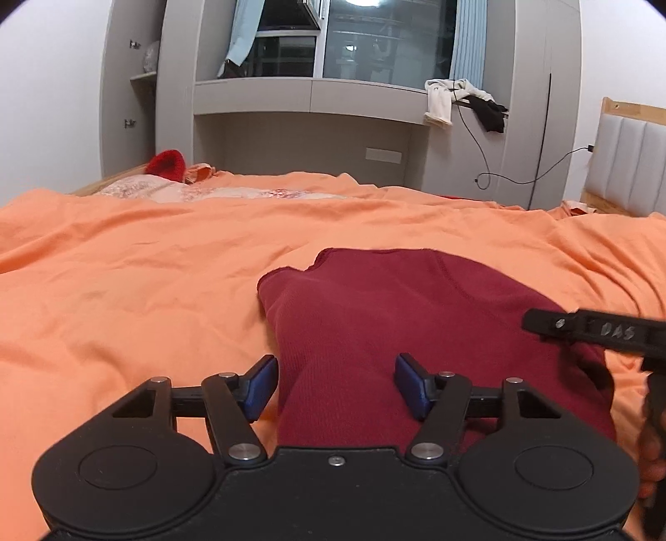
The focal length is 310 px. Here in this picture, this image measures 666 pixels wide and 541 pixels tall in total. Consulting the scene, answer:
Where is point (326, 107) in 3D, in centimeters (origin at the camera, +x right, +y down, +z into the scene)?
(-6.1, -96.6, 148.4)

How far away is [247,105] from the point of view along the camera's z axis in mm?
1468

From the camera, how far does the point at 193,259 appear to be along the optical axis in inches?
13.72

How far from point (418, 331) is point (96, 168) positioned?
2.022 m

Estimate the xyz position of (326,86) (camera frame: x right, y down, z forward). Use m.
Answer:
(-0.063, -1.068, 1.422)

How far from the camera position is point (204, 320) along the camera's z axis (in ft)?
0.830

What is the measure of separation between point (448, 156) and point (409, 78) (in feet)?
3.440

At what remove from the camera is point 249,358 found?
21.3cm

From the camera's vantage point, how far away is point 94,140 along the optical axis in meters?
1.238

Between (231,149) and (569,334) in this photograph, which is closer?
(569,334)

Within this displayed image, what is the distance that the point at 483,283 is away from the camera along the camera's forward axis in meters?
0.259

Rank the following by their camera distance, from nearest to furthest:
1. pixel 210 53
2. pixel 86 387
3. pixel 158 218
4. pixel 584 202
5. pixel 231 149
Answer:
pixel 86 387
pixel 158 218
pixel 584 202
pixel 210 53
pixel 231 149

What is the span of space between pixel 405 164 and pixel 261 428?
2224mm

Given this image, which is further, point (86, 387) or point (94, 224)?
point (94, 224)

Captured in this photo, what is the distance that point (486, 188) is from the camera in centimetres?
164.1

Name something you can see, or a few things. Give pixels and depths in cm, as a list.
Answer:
- dark red garment (400, 316): 19.9 cm
- pale patterned cloth (175, 192): 74.8 cm
- orange sheet (125, 283): 28.0 cm
- ledge (308, 94): 144.3 cm

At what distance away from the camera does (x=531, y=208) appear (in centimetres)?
167.3

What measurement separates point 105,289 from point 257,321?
0.178 meters
